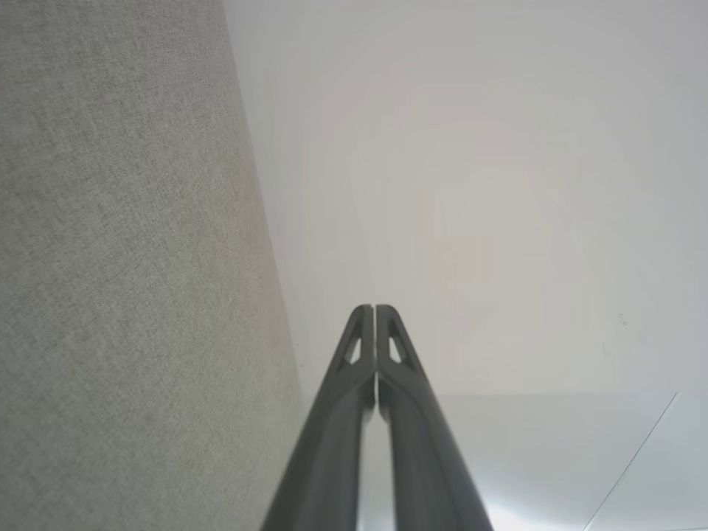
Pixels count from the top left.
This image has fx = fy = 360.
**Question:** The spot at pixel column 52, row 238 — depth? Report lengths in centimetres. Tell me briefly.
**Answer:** Roughly 15 centimetres from the viewpoint.

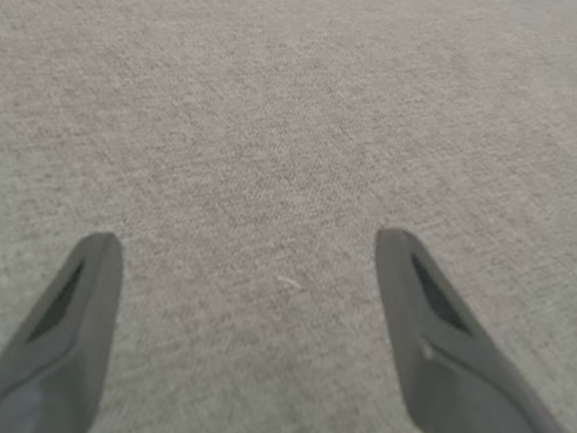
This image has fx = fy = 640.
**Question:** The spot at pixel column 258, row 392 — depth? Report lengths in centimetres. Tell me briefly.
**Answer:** Roughly 12 centimetres from the viewpoint.

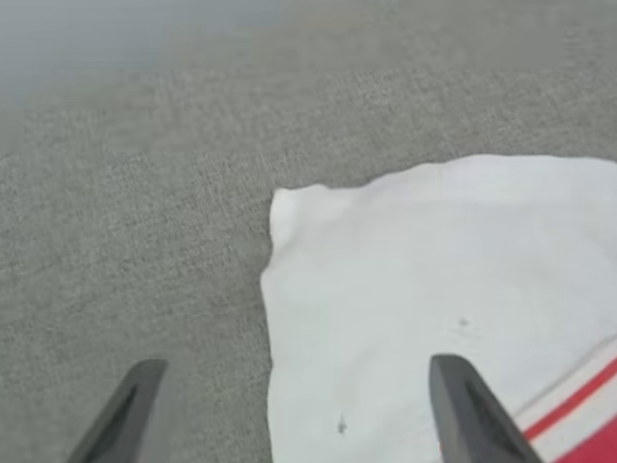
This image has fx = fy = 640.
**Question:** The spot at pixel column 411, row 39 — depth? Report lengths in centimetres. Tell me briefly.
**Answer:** Roughly 28 centimetres from the viewpoint.

